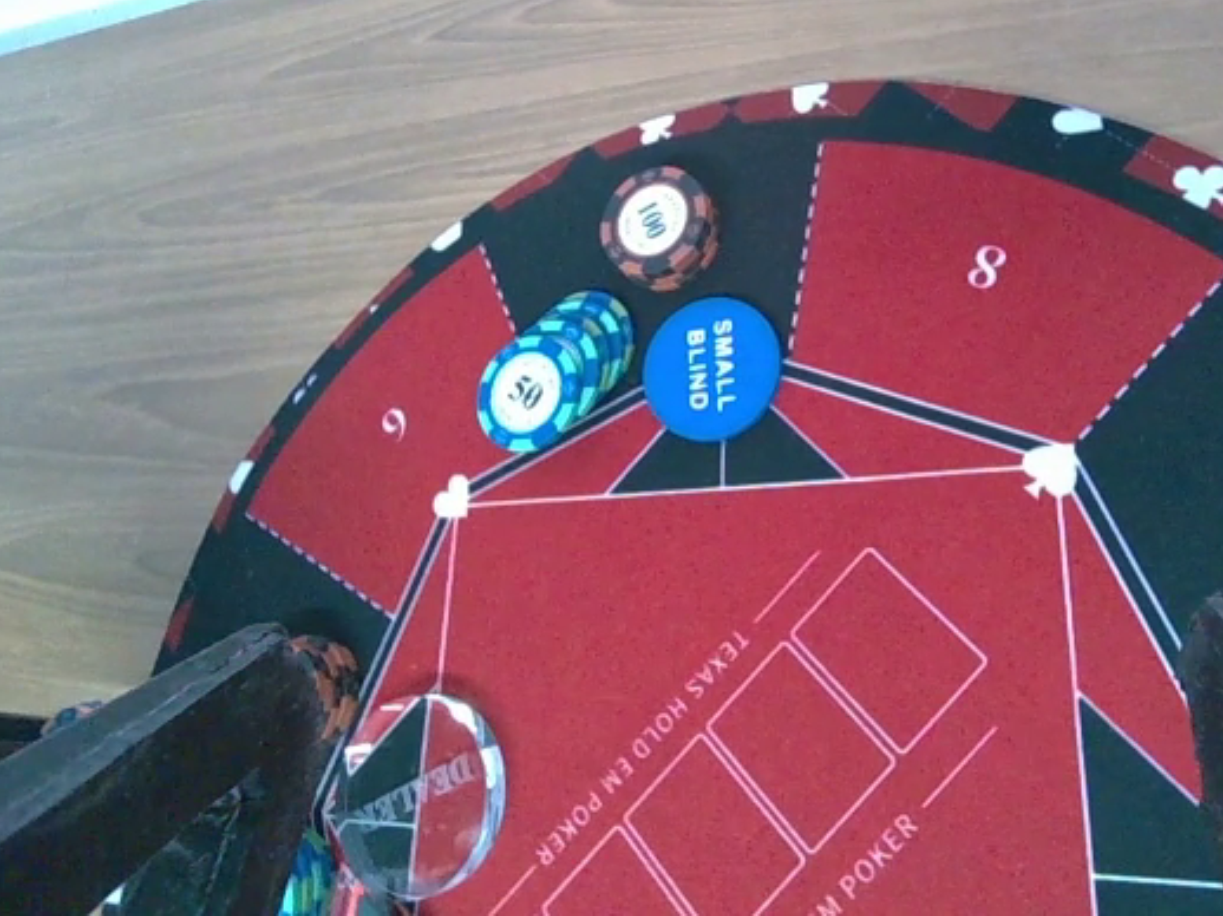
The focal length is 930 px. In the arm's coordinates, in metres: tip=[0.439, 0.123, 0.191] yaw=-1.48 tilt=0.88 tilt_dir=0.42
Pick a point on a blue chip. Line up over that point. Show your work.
Blue chip: pixel (711, 367)
Spot straight below the gripper: (987, 682)
Gap right in the image ≈ -0.078 m
Gap up in the image ≈ 0.099 m
Image right, in the arm's axes = (cos(yaw), sin(yaw)) = (cos(-1.48), sin(-1.48)) = (0.091, -0.996)
Image up, in the arm's axes = (-sin(yaw), cos(yaw)) = (0.996, 0.091)
Move = gap right × image right + gap up × image up = -0.078 × (0.091, -0.996) + 0.099 × (0.996, 0.091) = (0.092, 0.087) m
Goal = tip + move = (0.439, 0.123) + (0.092, 0.087) = (0.531, 0.210) m
Length of the move = √(0.092² + 0.087²) = 0.127 m
Already lined up (within 0.02 m)? 0.127 ≥ 0.02, so no
